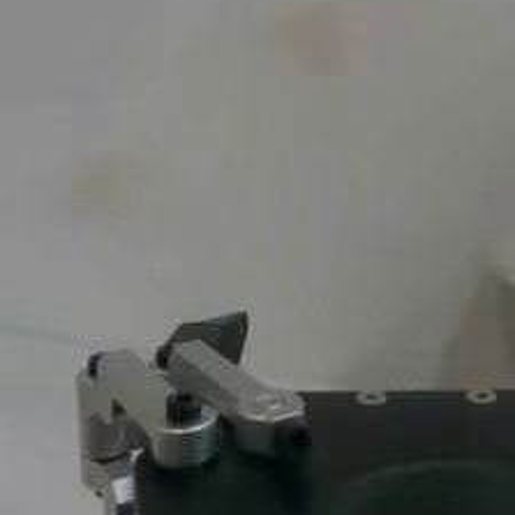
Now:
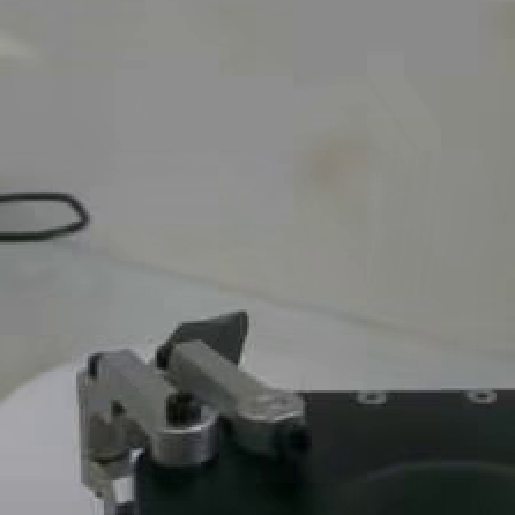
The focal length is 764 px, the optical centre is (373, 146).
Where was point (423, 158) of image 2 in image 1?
[204, 178]
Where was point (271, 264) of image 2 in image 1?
[44, 297]
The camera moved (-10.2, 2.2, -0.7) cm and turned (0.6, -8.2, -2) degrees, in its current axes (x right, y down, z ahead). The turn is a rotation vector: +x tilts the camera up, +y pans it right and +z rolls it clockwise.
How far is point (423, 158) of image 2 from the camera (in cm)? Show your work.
Same point in image 1: (204, 178)
Lens distortion: small
With the camera's turn undone = (204, 178) rotated by (-0.6, 8.2, 2) degrees = (315, 181)
Disparity in x = 315 - 423 = -108 px
Pixels from centre = 315 - 373 = -58 px
Depth = (focal length * move right - pixels from centre * move ahead) / disparity = (764 * (-10.2) - (-58) * (-0.7)) / (-108) = (-7792.8 - 40.6) / (-108) = -7833.4 / (-108) = 72.5 cm
